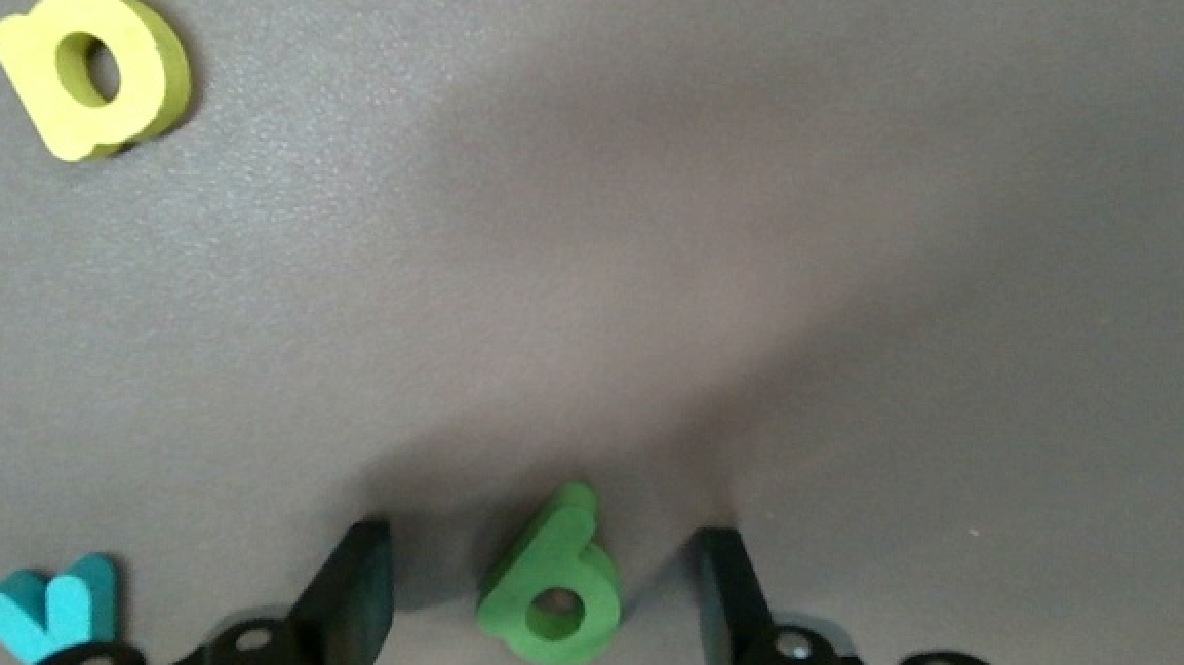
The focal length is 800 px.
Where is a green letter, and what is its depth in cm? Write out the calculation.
Position in the image: (565, 559)
Edges: (516, 542), (619, 624)
Span in pixels = sqrt((619 - 516)^2 + (624 - 542)^2) = 132 px
Real span ≈ 2.5 cm
Distance from the camera = focal length * real span / span in pixels = 800 * 2.5 / 132 = 15.2 cm
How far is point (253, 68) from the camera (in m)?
0.134
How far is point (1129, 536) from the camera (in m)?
0.148
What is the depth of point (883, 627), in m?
0.153
